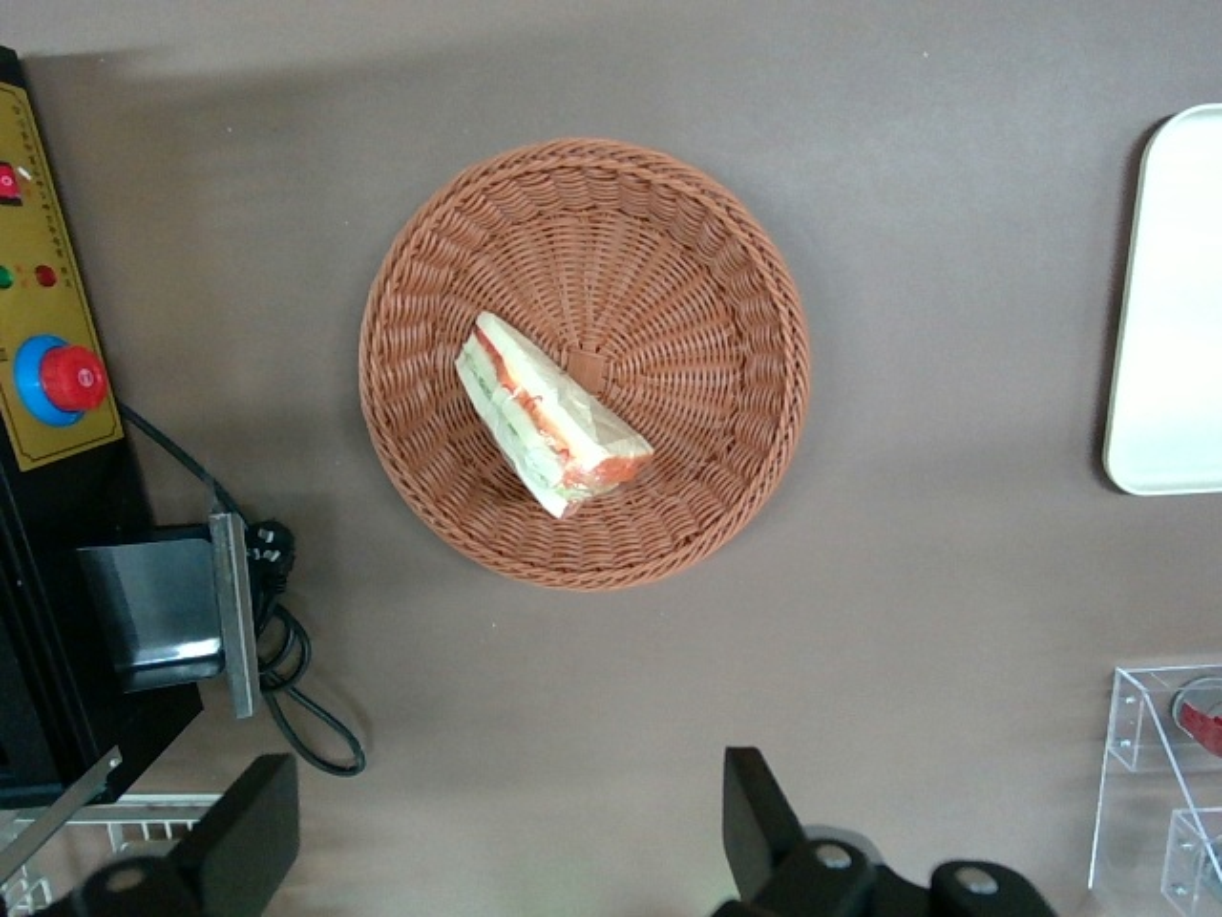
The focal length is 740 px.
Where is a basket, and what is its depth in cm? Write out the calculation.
Position in the image: (613, 253)
Edge pixels: (359, 364), (808, 364)
Size in pixels = 808 - 359 = 449 px
True size ~ 29.4 cm
Depth = focal length * true size / size in pixels = 740 * 29.4 / 449 = 48.5 cm
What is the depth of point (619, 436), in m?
0.487
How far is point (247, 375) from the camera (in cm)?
53.9
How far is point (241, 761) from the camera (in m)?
0.629
